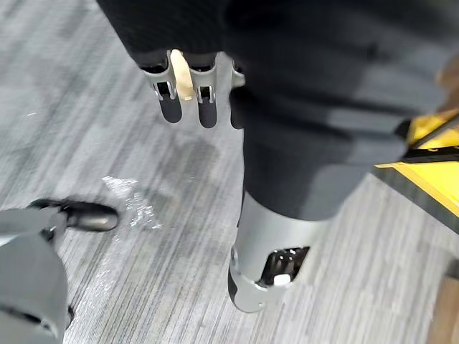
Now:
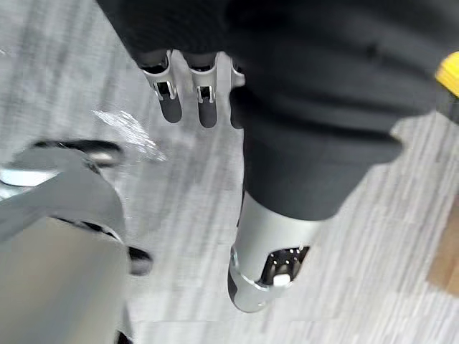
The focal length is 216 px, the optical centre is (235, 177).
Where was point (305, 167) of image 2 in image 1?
on the gripper
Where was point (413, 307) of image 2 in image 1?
out of view
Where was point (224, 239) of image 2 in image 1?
[202, 328]
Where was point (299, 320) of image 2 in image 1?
out of view
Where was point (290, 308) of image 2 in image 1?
out of view
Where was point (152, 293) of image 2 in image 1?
out of view
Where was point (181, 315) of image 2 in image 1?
out of view
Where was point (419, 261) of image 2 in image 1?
out of view
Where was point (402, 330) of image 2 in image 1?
out of view
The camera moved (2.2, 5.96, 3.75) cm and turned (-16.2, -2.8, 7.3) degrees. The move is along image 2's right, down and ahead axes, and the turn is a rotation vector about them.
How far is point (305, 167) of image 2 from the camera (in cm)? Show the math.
Same point in image 1: it moves with the camera, so can't triangulate
Estimated depth ≈ 7.4 cm
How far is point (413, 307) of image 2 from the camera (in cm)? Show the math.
Same point in image 1: out of view, so can't triangulate
Estimated depth ≈ 110.7 cm
